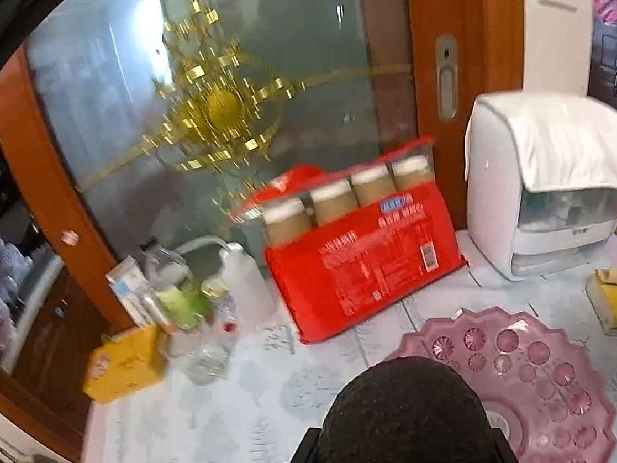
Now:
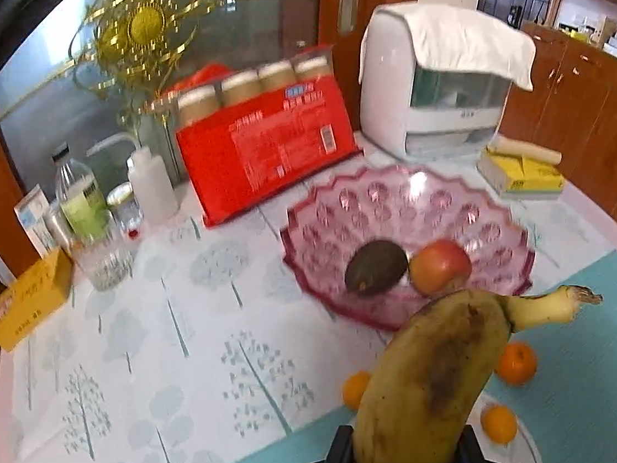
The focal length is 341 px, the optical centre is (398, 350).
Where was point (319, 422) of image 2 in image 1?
out of view
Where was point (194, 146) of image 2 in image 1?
[284, 268]
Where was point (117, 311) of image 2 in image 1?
[211, 413]
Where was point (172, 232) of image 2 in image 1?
[267, 337]
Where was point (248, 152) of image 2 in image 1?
[341, 276]
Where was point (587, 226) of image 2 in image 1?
out of view
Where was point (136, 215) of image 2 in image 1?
[232, 307]
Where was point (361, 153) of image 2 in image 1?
[466, 266]
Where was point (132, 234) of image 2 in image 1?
[229, 327]
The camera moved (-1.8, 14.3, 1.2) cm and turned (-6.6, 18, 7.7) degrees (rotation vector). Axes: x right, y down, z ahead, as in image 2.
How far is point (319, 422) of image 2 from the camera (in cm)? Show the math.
In image 1: out of view, so can't triangulate
Estimated depth ≈ 30.4 cm
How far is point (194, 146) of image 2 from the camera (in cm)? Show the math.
In image 1: (284, 268)
Lens distortion: too large to triangulate
Estimated depth ≈ 31.8 cm
